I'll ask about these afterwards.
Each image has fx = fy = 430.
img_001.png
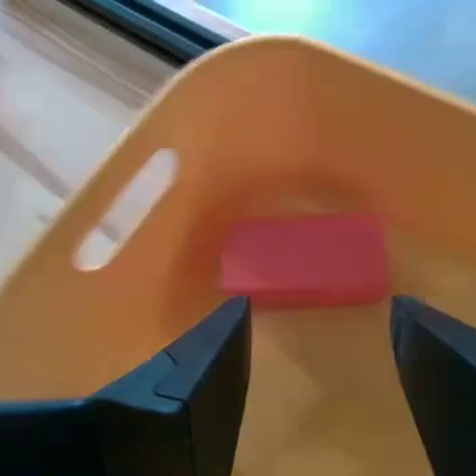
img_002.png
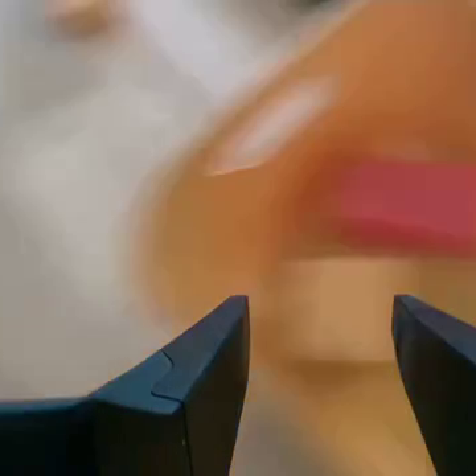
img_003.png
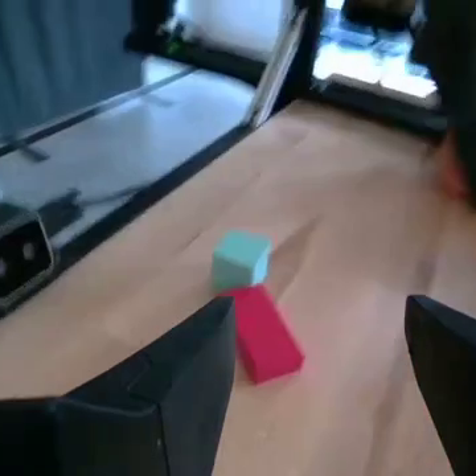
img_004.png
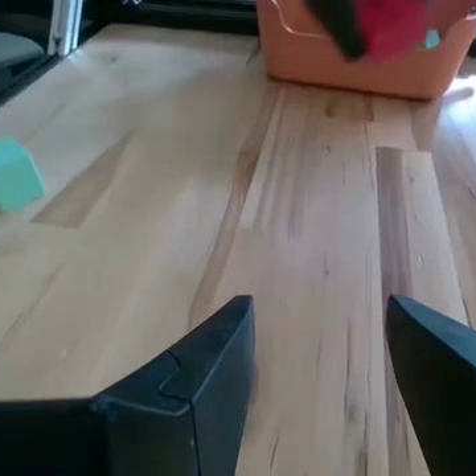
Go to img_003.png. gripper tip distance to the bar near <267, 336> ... 0.146 metres.
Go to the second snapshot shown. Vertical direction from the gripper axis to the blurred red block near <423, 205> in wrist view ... Up.
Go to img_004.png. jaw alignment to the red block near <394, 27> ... Right: 0.038 metres / up: 0.077 metres.
